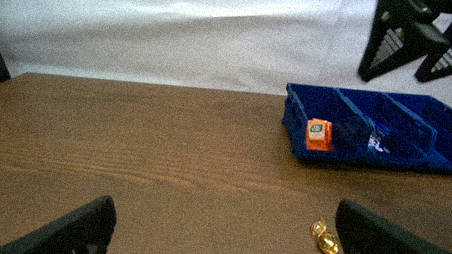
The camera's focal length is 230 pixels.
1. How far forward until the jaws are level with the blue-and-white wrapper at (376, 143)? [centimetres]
about 29.2 centimetres
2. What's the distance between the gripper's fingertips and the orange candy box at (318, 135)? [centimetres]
about 32.4 centimetres
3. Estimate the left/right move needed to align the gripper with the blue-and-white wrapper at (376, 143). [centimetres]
25.6 centimetres to the right
